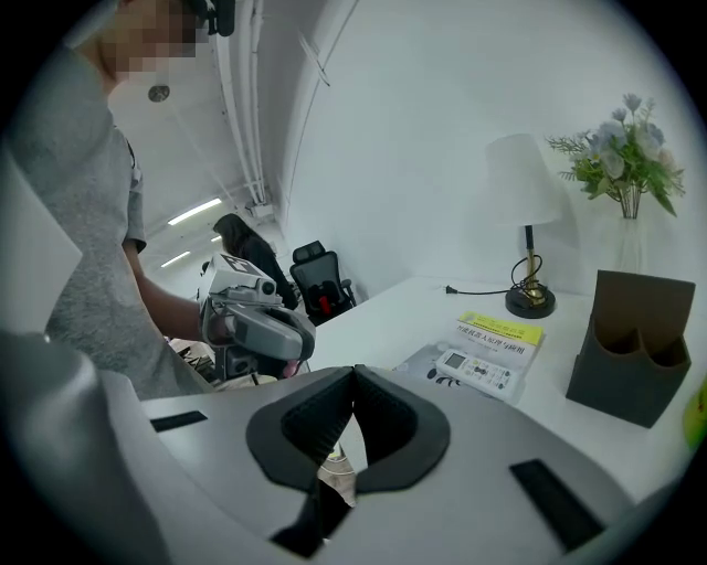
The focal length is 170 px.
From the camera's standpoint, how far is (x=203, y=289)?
165 millimetres

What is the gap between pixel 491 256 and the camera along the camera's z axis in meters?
0.444

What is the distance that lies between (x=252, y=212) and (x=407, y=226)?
4.615m

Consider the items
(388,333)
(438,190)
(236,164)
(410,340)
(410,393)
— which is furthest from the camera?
(236,164)

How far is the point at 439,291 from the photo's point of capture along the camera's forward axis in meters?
0.559

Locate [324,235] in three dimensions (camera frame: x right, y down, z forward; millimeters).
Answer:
(-327, -531, 1750)

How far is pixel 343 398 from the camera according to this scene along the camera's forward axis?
0.088 meters

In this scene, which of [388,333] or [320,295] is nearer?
[388,333]

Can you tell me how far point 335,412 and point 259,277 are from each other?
19.0 centimetres

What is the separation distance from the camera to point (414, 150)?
502mm

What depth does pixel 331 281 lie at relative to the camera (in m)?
1.649

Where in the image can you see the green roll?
(698,411)

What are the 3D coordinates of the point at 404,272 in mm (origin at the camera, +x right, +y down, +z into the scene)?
(270, -68, 872)

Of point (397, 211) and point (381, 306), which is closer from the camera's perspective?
point (381, 306)

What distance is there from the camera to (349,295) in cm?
143.3

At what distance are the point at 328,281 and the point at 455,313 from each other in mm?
1353

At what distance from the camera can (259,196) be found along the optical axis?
10.490 ft

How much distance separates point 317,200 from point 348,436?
173.5 cm
